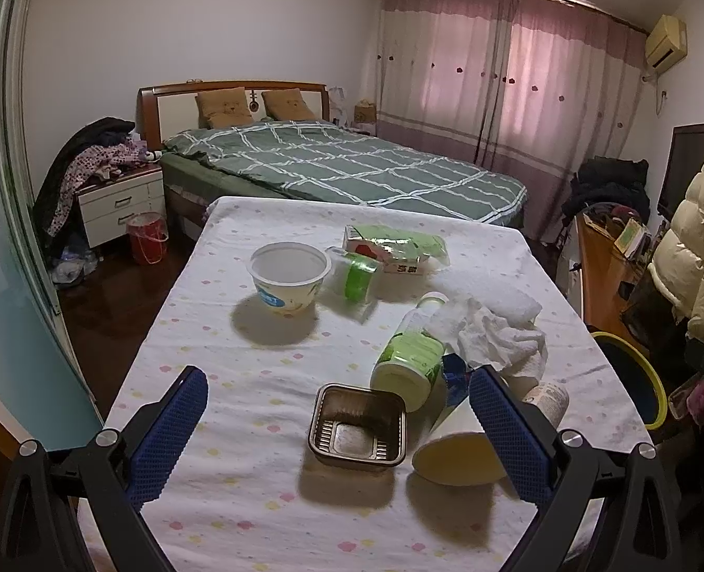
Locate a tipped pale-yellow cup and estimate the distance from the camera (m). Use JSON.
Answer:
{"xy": [457, 453], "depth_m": 0.194}

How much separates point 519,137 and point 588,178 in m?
0.82

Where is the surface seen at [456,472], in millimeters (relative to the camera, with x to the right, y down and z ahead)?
(79, 138, 201)

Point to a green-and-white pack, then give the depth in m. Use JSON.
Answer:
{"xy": [394, 250], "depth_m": 0.418}

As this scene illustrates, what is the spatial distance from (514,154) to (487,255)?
279.5 centimetres

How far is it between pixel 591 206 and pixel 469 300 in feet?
7.72

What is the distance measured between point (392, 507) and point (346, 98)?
3.84 metres

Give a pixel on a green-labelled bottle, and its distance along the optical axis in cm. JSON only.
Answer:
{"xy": [412, 362], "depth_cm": 25.0}

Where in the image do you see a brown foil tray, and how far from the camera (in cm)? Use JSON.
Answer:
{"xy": [359, 427], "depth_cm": 25.5}

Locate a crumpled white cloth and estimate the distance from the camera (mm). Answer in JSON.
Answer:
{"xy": [493, 336], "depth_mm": 298}

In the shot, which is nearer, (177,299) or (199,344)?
(199,344)

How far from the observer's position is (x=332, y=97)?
9.950 ft

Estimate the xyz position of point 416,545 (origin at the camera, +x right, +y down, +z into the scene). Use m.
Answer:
(0.050, 0.186, 0.172)

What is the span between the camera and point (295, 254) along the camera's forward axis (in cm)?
39.1

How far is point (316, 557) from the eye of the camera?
0.16 metres

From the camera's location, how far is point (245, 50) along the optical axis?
205.8 centimetres

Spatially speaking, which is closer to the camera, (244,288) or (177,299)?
(177,299)

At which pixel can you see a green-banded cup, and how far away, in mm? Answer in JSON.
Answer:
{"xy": [356, 276], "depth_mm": 374}

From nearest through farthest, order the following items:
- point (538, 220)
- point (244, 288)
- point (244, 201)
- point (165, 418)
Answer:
1. point (165, 418)
2. point (244, 288)
3. point (244, 201)
4. point (538, 220)

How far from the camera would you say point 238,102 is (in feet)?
6.91

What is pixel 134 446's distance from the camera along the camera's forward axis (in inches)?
2.37

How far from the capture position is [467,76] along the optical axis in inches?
102.80

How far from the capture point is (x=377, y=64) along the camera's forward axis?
309.4cm
